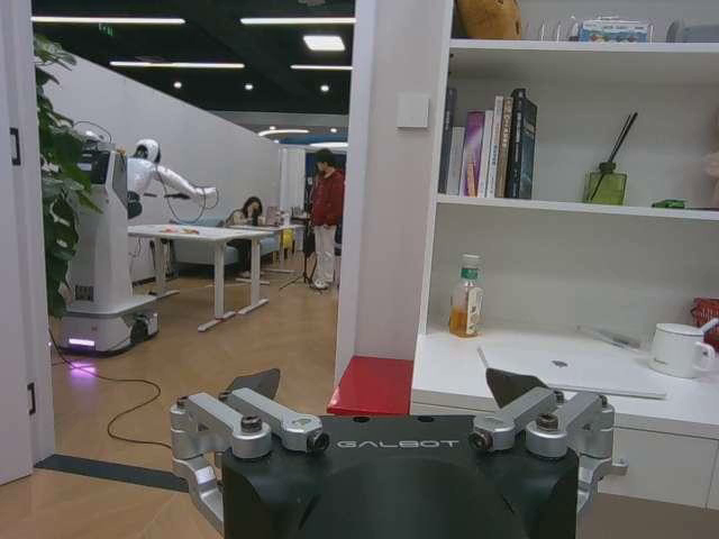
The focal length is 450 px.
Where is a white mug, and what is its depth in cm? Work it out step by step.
Pixel: (682, 354)
Opposite edges: (681, 376), (688, 326)
Span in the image = sqrt((688 - 681)^2 + (376 - 326)^2) = 50 px
Physical span ≈ 10.0 cm
Depth = focal length * physical span / span in the image = 450 * 10.0 / 50 = 90.0 cm
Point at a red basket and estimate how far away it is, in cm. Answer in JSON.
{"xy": [702, 303], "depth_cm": 110.5}
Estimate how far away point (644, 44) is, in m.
0.895
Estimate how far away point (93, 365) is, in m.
2.586
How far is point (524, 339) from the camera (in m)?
1.077
